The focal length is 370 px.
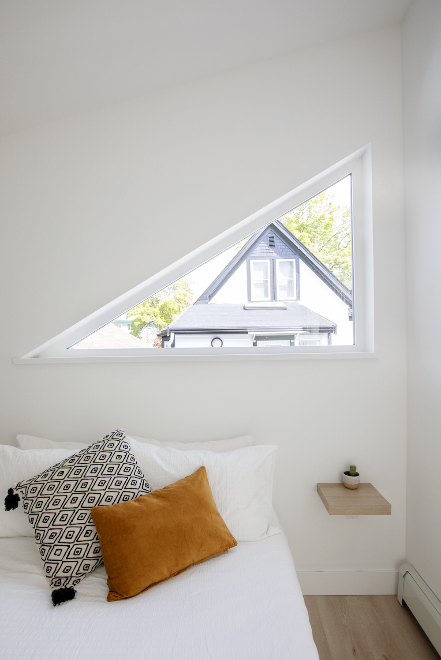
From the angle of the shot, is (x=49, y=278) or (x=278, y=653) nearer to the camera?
(x=278, y=653)

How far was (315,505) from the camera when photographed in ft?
6.21

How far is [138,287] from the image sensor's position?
6.46ft

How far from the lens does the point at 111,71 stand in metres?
1.68

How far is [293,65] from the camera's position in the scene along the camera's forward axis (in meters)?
1.85

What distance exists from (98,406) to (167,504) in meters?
0.78

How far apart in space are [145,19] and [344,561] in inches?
102

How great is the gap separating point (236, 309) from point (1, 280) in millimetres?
1246

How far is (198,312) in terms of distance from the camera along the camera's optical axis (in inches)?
80.3

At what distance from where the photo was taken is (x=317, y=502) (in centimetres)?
189

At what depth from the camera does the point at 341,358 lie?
185 centimetres

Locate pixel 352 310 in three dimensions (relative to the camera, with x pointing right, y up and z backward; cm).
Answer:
(70, 10, -198)

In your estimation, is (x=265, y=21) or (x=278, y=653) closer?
(x=278, y=653)

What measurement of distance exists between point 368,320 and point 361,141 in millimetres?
881

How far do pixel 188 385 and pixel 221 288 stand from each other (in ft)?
1.79

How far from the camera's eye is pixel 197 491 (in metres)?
1.45

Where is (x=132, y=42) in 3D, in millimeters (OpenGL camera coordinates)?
(-369, 1198, -1560)

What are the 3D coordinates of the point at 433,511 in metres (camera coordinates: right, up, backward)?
(0.92, -0.78, -1.61)

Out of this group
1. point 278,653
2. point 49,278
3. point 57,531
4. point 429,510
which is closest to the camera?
point 278,653

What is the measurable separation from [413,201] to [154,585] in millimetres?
1895

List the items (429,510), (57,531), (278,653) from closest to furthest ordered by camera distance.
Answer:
1. (278,653)
2. (57,531)
3. (429,510)

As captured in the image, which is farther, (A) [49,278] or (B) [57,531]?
(A) [49,278]

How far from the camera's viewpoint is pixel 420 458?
5.63 ft
